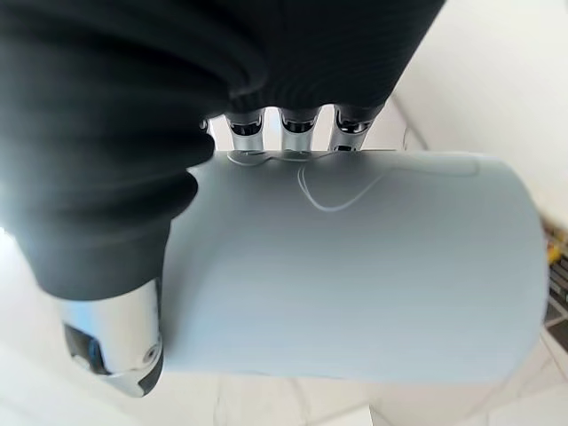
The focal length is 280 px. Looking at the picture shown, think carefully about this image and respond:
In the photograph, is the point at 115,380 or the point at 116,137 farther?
the point at 115,380

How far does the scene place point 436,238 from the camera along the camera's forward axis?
97 millimetres

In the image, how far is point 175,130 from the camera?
2.30 inches

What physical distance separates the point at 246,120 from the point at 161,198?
7.8 centimetres

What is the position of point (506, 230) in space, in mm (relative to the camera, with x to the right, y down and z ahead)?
(81, 1, 97)

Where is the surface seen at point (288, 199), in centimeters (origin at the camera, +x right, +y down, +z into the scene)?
(0.7, -1.0, 10.4)

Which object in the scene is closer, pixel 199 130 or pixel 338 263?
pixel 199 130

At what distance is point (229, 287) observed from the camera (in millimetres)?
97

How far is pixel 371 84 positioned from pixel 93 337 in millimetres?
101

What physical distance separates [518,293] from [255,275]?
0.289ft

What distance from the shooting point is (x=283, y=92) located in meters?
0.080

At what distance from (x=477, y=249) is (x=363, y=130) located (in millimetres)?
63

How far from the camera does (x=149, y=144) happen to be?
54mm

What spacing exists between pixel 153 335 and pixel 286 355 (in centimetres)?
4.6

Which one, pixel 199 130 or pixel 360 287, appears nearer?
pixel 199 130

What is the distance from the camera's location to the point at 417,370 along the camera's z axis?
0.103 m

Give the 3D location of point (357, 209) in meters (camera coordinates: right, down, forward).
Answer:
(0.031, -0.007, 0.100)

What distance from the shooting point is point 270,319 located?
0.097 metres

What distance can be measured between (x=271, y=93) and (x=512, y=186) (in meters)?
0.095

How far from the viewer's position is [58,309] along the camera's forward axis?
0.073 meters

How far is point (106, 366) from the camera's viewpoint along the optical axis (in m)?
0.080
